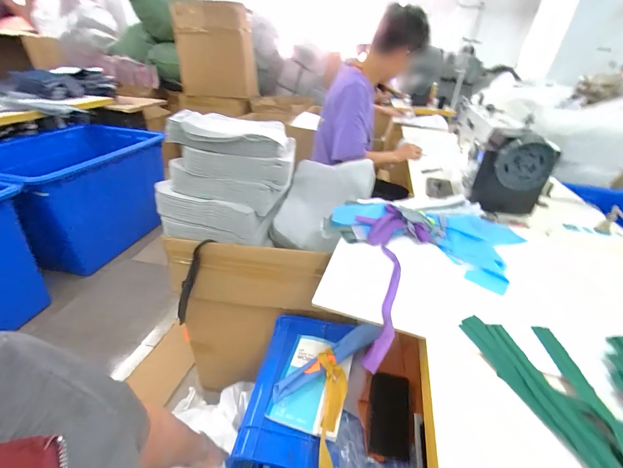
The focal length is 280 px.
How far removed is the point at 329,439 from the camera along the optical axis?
1.757 feet

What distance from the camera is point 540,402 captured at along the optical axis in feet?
1.162

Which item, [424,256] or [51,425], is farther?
[424,256]

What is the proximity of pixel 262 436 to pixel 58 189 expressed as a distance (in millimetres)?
1594

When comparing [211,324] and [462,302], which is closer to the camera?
[462,302]

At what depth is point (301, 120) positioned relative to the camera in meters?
1.799

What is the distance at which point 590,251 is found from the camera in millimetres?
583

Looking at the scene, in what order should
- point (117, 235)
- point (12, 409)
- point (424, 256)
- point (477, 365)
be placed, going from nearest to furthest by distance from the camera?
point (12, 409)
point (477, 365)
point (424, 256)
point (117, 235)

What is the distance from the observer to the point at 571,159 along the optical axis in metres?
1.396

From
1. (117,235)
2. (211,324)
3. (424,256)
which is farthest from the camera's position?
(117,235)

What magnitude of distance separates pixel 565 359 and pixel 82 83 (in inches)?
98.42

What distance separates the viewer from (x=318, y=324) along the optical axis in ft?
2.572

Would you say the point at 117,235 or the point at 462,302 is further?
the point at 117,235

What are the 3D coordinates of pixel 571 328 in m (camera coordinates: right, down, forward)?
(0.408, 0.149, 0.441)

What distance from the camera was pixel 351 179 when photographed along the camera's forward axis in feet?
2.898

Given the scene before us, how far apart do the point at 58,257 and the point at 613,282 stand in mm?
2109

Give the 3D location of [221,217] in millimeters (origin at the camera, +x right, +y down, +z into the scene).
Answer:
(-219, -41, 688)

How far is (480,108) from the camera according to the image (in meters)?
0.991

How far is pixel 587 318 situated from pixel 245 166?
0.711 meters

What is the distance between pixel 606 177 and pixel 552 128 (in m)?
0.330

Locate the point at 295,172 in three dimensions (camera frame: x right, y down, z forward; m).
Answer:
(-0.054, -0.204, 0.938)

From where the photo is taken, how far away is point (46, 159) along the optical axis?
1.460 metres

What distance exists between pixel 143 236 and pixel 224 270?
1.292 m
